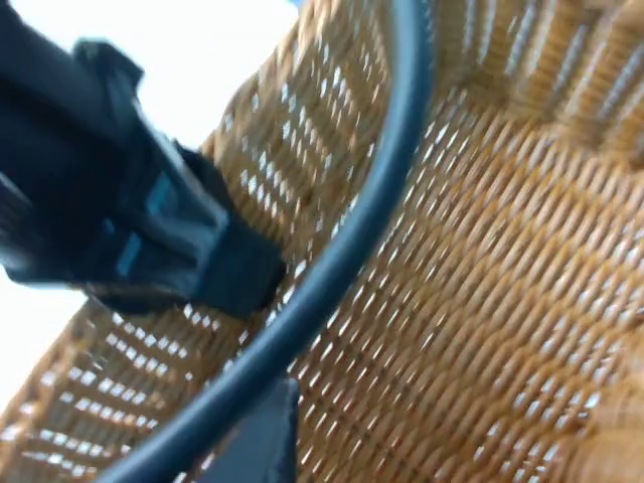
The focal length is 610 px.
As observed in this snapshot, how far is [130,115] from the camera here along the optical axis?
0.17 meters

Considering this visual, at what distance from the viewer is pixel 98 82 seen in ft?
0.53

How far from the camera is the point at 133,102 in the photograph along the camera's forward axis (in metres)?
0.17

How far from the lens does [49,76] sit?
0.15m
